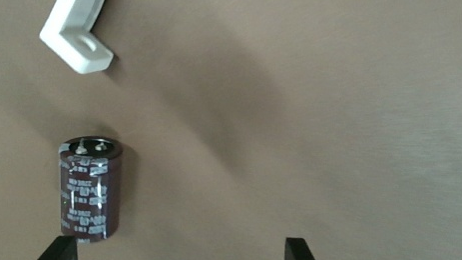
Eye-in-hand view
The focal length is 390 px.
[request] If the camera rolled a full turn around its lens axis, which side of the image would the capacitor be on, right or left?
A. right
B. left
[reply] B.
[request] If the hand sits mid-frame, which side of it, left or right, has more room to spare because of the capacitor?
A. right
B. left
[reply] A.
